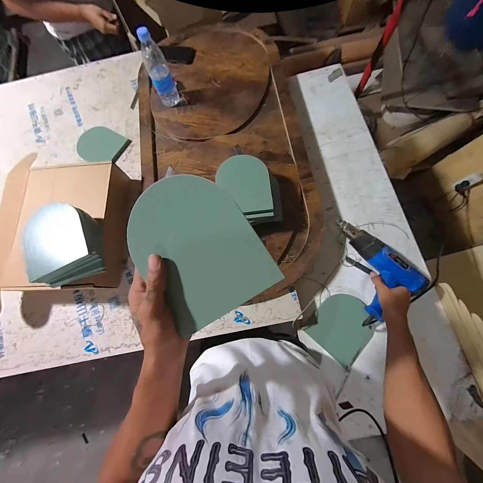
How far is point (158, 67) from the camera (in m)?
0.66
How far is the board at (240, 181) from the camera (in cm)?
56.9
